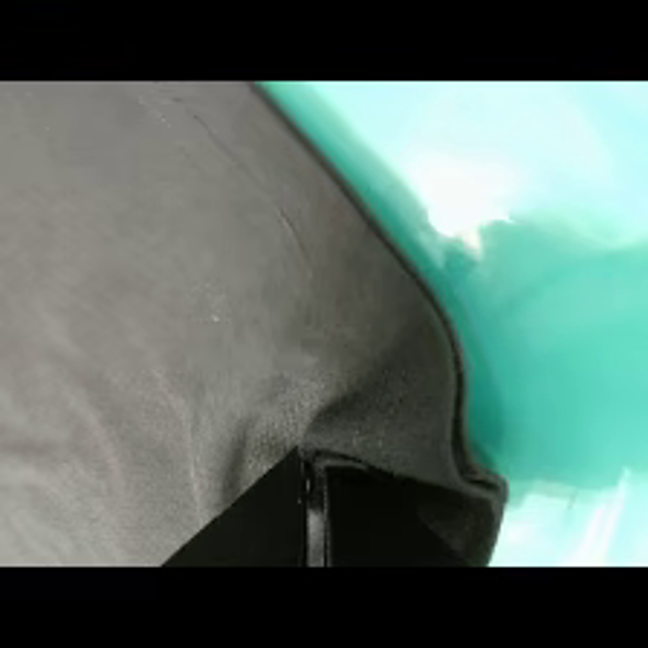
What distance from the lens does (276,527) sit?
0.384 ft

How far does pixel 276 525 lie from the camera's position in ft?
0.388

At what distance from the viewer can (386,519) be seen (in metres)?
0.120

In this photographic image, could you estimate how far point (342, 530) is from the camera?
0.118 meters

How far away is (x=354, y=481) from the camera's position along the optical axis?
0.137 metres

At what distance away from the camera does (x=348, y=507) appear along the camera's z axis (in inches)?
4.99

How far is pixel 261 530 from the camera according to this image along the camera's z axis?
0.380ft

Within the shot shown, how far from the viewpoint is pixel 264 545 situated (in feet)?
0.363

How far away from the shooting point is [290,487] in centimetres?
13.6
